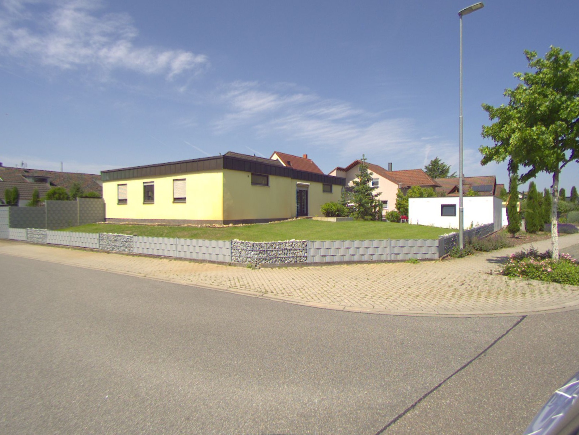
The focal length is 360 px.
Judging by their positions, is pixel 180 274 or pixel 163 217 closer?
pixel 180 274

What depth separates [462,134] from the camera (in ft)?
40.3

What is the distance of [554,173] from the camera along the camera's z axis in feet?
31.5

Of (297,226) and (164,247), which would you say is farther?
(297,226)

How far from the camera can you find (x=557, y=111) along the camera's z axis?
29.8 feet

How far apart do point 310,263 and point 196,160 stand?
1170cm

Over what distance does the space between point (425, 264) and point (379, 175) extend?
4540 cm

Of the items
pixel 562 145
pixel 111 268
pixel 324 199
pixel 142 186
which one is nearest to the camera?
pixel 562 145

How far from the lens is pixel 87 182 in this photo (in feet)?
174

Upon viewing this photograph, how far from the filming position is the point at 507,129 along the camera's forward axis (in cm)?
912

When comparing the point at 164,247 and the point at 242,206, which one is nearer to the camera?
the point at 164,247

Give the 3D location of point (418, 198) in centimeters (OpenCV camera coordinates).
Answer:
(1034, -149, 2919)

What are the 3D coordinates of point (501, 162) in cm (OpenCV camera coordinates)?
(537, -134, 928)

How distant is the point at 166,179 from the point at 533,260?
60.3ft

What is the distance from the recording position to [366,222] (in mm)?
22587

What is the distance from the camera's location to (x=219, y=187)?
61.3ft

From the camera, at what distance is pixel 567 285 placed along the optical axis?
7.71 metres

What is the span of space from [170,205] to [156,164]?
8.79ft

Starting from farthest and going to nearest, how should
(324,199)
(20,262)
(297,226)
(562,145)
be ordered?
(324,199)
(297,226)
(20,262)
(562,145)

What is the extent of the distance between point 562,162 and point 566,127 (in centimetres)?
105

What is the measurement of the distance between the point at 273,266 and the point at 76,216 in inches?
764

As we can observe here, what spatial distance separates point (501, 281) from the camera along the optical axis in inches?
317

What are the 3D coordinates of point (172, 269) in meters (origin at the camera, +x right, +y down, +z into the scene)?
(-3.34, 1.43, 10.16)
